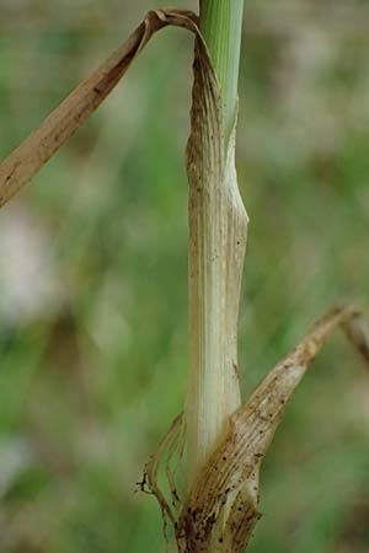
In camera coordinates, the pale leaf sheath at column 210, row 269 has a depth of 20.1 centimeters.
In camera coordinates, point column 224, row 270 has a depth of 20.2 centimeters.
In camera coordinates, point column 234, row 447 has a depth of 20.3 centimeters.
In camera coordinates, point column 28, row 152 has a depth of 20.3 centimeters.
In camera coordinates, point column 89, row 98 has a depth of 20.4 centimeters.
